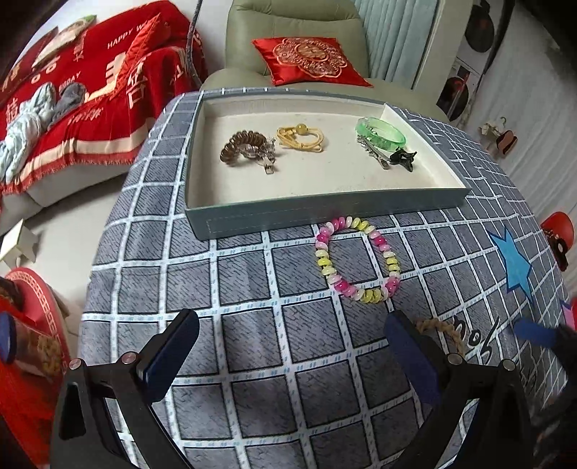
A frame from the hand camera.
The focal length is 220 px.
Prompt: Distance from camera: which is greater, the surface at x=374, y=82 or the surface at x=353, y=262?
Response: The surface at x=374, y=82.

Prompt: Is the gap between the camera and the cloth at pixel x=252, y=343 smaller than 52 mm? (Y/N)
Response: N.

Prompt: distance camera the surface at x=332, y=248
Answer in mm.
Response: ~162 mm.

Prompt: Please report the distance between the lens and the surface at x=268, y=186. Answer in mm.
Response: ~186 mm.

Prompt: depth of the surface at x=457, y=278
Answer in mm.
Response: ~161 mm.

Prompt: What's the depth to the surface at x=194, y=250, in mm?
Response: ~151 mm.

Prompt: Give me the depth of the surface at x=410, y=229. Answer in mm.
Response: ~184 mm.

